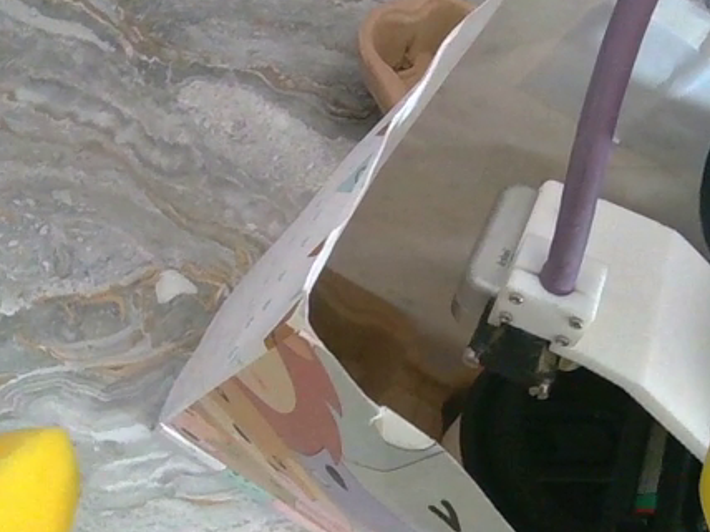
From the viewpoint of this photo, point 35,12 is 37.5 centimeters away.
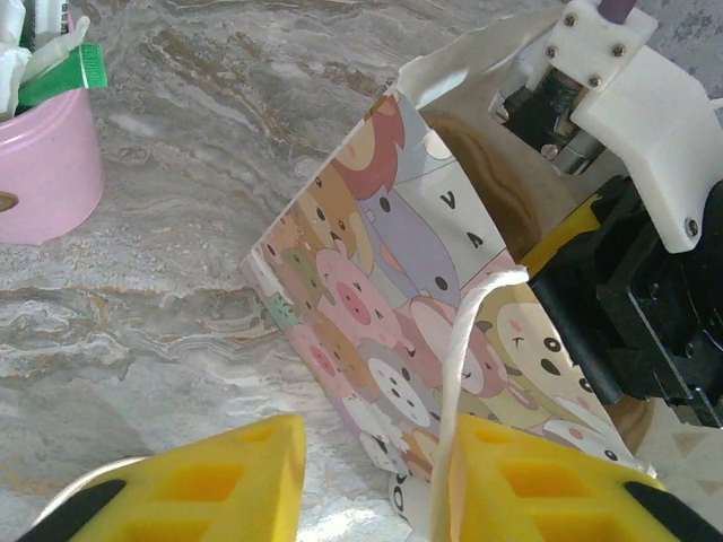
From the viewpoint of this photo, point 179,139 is 37.0 centimeters away.
